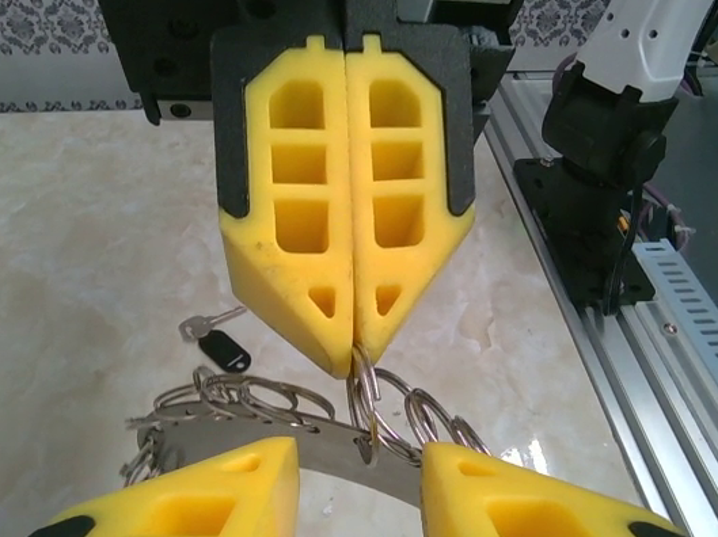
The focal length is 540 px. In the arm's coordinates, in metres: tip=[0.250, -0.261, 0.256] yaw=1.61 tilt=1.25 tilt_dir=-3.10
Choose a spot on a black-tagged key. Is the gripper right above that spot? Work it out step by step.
Black-tagged key: pixel (219, 346)
Where the gripper would land: below the picture
Error right in the picture ~ -0.106 m
Error up in the picture ~ 0.204 m
Picture right, in the arm's axes = (cos(yaw), sin(yaw)) = (cos(1.61), sin(1.61)) = (-0.039, 0.999)
Picture up, in the arm's axes = (-sin(yaw), cos(yaw)) = (-0.999, -0.039)
Move = error right * picture right + error up * picture up = -0.106 * (-0.039, 0.999) + 0.204 * (-0.999, -0.039) = (-0.200, -0.114) m
Goal = tip + move = (0.250, -0.261) + (-0.200, -0.114) = (0.050, -0.375) m
Distance to move = sqrt((-0.200)**2 + (-0.114)**2) = 0.230 m
Lined up (within 0.02 m)? 0.230 >= 0.02, so no
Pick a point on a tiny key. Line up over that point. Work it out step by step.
Tiny key: pixel (194, 328)
Where the gripper would land: below the picture
Error right in the picture ~ -0.130 m
Error up in the picture ~ 0.224 m
Picture right, in the arm's axes = (cos(yaw), sin(yaw)) = (cos(1.61), sin(1.61)) = (-0.039, 0.999)
Picture up, in the arm's axes = (-sin(yaw), cos(yaw)) = (-0.999, -0.039)
Move = error right * picture right + error up * picture up = -0.130 * (-0.039, 0.999) + 0.224 * (-0.999, -0.039) = (-0.219, -0.139) m
Goal = tip + move = (0.250, -0.261) + (-0.219, -0.139) = (0.031, -0.400) m
Distance to move = sqrt((-0.219)**2 + (-0.139)**2) = 0.259 m
Lined up to begin with (within 0.02 m)? 0.259 >= 0.02, so no
